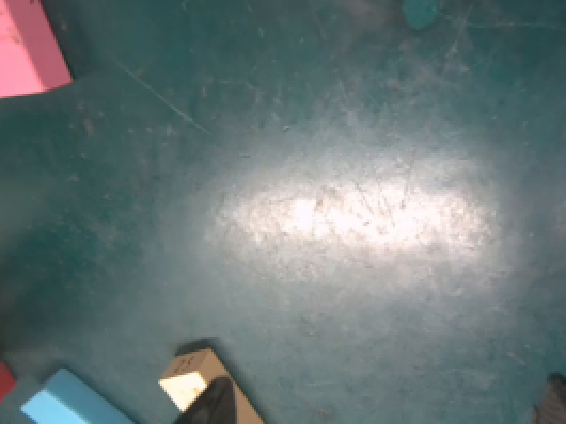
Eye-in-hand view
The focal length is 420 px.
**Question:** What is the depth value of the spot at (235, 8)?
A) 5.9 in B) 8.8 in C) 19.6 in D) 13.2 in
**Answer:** A

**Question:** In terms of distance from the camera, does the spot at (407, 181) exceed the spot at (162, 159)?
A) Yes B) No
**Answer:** B

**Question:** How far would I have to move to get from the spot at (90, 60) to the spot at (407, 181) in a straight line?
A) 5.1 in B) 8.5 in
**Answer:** A

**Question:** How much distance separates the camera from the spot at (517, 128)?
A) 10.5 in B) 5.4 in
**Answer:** B

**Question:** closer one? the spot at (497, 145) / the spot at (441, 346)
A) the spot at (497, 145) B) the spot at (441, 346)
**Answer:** A

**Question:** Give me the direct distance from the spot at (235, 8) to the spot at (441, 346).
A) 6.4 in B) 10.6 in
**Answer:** A

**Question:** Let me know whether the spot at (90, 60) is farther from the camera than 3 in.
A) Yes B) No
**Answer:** A

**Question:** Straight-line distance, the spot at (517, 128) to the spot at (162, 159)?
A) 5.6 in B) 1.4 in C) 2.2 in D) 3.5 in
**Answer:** A

